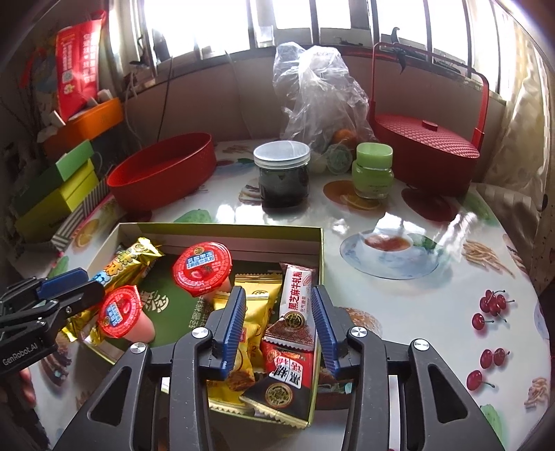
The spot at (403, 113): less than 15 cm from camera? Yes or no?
no
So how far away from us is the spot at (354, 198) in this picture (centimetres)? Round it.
Roughly 26 cm from the viewpoint.
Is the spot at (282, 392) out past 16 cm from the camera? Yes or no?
no
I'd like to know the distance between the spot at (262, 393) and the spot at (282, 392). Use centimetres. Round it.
About 1 cm apart.
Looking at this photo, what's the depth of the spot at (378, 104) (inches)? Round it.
Around 14 in.
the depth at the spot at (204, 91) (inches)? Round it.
Somewhere near 16 in.
